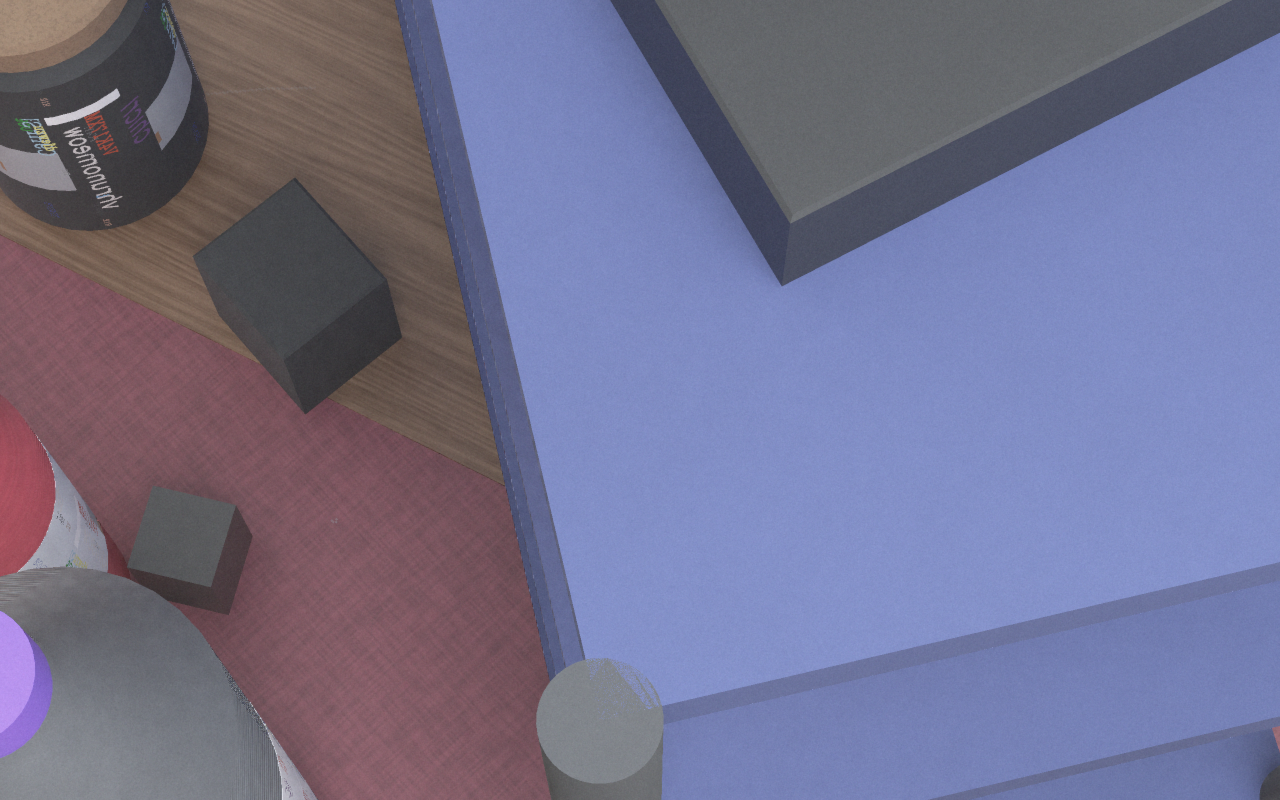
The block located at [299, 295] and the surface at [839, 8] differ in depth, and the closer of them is the surface at [839, 8].
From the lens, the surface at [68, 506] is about 0.751 meters away.
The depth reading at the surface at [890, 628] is 0.367 meters.
